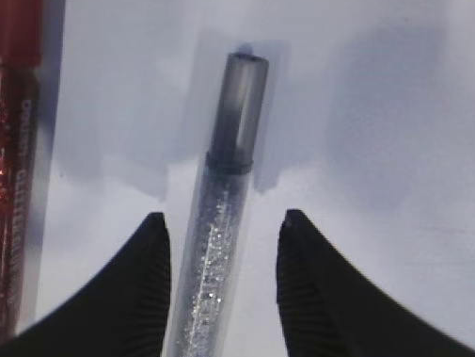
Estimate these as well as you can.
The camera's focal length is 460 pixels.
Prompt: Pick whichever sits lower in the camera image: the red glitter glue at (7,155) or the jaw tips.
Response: the jaw tips

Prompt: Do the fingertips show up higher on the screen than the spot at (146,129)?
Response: nope

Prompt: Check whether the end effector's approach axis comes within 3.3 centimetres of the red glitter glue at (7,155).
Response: nope

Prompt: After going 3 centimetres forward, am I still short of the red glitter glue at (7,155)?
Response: nope

